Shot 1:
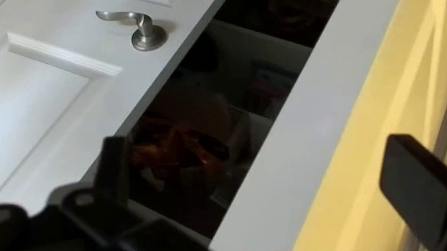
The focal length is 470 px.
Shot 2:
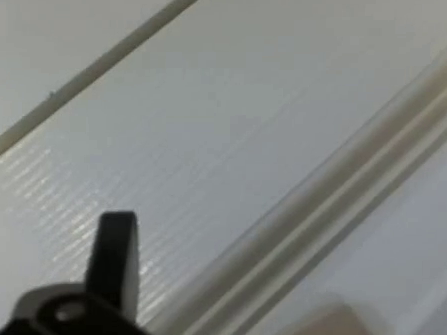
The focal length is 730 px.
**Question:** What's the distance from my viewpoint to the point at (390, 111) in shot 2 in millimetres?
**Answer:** 217

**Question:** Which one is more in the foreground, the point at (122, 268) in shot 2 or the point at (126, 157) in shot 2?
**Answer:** point at (122, 268) in shot 2

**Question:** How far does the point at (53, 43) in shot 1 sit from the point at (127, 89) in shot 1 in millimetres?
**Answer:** 225

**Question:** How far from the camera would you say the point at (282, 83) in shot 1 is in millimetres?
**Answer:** 1593

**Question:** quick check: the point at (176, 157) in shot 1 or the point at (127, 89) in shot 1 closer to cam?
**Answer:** point at (127, 89) in shot 1

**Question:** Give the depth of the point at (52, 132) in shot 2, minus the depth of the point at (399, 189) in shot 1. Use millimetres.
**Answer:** 77

